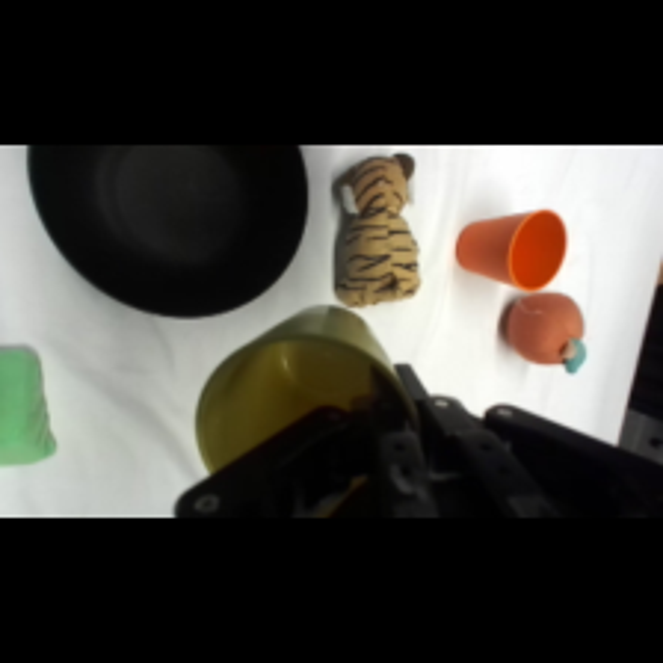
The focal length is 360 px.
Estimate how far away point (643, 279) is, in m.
0.60
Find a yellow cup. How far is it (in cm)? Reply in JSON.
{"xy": [327, 356], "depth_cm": 19.4}
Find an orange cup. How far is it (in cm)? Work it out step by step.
Pixel: (525, 253)
Edges: (473, 228), (562, 260)
Apparent span = √((562 − 473)² + (260 − 228)²) = 95 px
Actual span ≈ 9.7 cm
Depth = focal length × actual span / apparent span = 360 × 9.7 / 95 = 36.8 cm
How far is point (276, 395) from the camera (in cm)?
18.2
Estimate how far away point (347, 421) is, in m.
0.11
